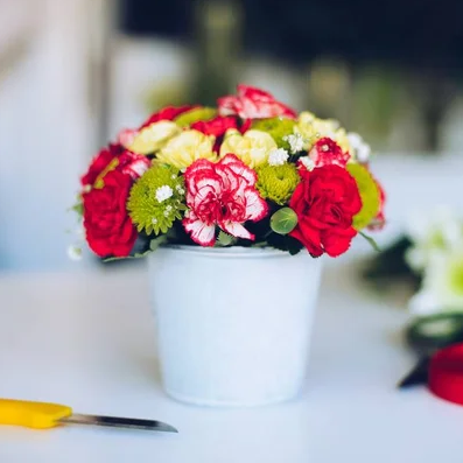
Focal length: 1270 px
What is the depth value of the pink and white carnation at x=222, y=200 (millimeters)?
811 millimeters.
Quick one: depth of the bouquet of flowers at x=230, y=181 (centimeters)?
81.2 centimeters.
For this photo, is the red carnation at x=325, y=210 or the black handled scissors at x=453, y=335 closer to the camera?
The red carnation.
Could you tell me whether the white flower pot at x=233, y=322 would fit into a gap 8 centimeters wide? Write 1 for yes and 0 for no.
0
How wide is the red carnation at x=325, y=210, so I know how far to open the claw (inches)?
2.3 inches.
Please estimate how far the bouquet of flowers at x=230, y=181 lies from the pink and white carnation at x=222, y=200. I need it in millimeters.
13 millimeters.
